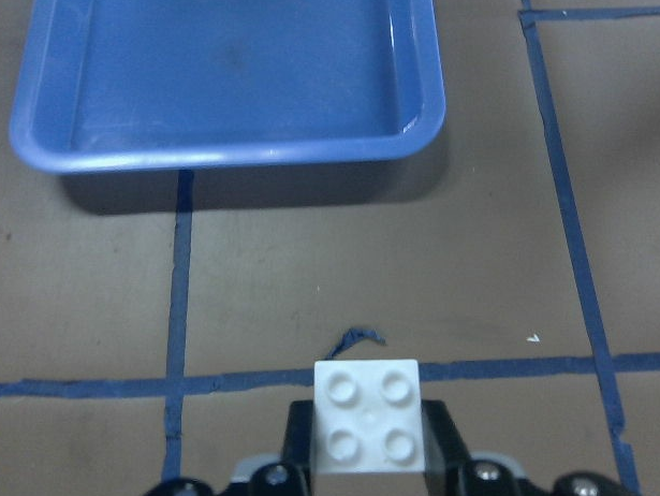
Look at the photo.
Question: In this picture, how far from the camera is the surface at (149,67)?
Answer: Somewhere near 13.2 inches.

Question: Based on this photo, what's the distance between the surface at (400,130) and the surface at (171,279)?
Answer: Roughly 6.5 inches in a straight line.

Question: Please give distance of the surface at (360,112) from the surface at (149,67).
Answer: Estimated: 5.7 inches.

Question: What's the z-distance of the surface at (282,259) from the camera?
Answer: Its depth is about 11.5 inches.

